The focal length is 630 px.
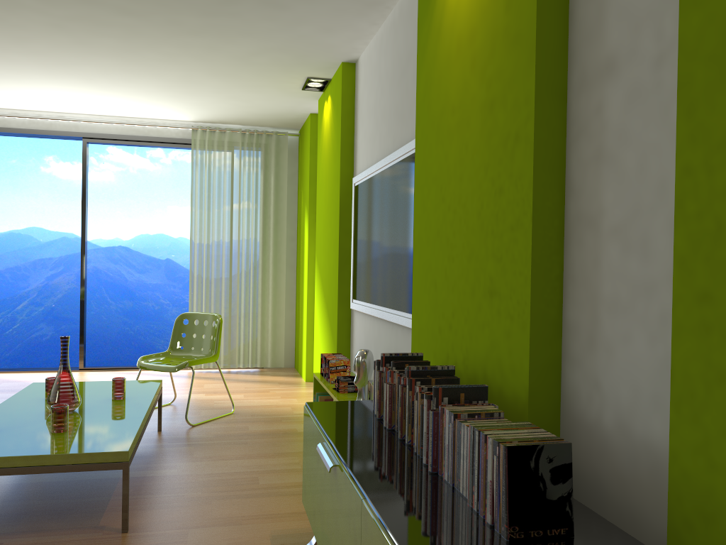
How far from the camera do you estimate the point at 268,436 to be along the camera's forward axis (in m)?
4.18

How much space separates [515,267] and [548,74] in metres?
0.56

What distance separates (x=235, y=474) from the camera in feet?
11.2

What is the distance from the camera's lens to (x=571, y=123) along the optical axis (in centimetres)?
178

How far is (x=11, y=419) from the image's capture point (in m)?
3.14

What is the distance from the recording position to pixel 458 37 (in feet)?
7.73

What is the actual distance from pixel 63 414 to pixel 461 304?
6.36ft

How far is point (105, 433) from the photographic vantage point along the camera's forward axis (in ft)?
9.58

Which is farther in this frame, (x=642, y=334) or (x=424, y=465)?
(x=424, y=465)

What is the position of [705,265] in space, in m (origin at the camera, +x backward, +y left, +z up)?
(-1.15, -0.62, 0.01)

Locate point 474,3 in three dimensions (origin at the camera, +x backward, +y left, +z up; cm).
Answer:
(-221, -39, 94)

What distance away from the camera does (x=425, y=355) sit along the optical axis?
2.67 meters

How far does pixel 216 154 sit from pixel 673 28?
19.0 ft

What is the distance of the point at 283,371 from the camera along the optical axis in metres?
6.77

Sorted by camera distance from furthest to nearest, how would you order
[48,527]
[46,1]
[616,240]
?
[46,1] > [48,527] > [616,240]

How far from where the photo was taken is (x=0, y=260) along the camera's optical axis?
11.5 meters

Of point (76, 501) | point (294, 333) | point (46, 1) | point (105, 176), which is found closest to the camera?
point (76, 501)

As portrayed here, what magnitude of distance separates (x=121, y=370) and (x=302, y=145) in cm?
305

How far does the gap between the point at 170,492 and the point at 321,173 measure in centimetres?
307

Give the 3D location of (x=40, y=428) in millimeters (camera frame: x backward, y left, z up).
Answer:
(-2973, 1524, -739)

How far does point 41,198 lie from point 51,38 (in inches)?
340

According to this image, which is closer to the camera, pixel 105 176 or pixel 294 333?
pixel 294 333

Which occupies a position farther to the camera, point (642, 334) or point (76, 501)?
point (76, 501)
